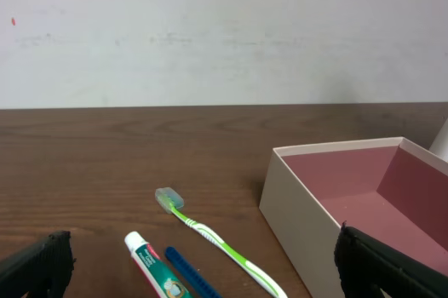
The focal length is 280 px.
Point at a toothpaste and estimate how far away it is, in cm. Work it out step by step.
Pixel: (167, 282)
Opposite edges: (146, 276), (163, 262)
Span in pixels = sqrt((163 - 146)^2 + (276 - 262)^2) = 22 px
Physical span: about 1.9 cm
Distance = focal length * physical span / span in pixels = 280 * 1.9 / 22 = 24.2 cm
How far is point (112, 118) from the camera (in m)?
0.56
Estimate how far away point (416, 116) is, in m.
0.66
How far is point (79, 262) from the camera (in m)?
0.27
